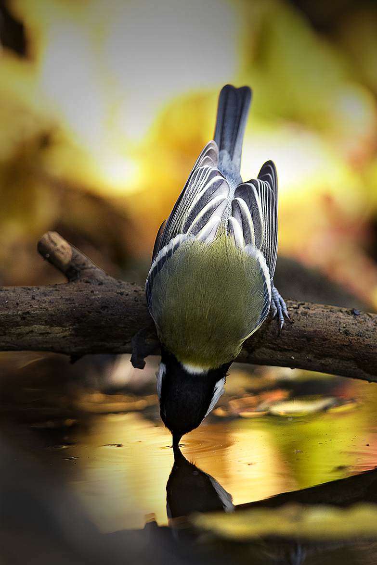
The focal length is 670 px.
Query: I'd like the distance from the camera to the great tit at column 213, row 270.
Result: Maybe 232 mm.
Query: Please tell me the depth of the surface at column 84, row 124 as seen from the camera.
Result: The surface at column 84, row 124 sits about 347 mm away.
Query: Is the surface at column 246, row 283 less than 500 mm out from the lens?
Result: yes
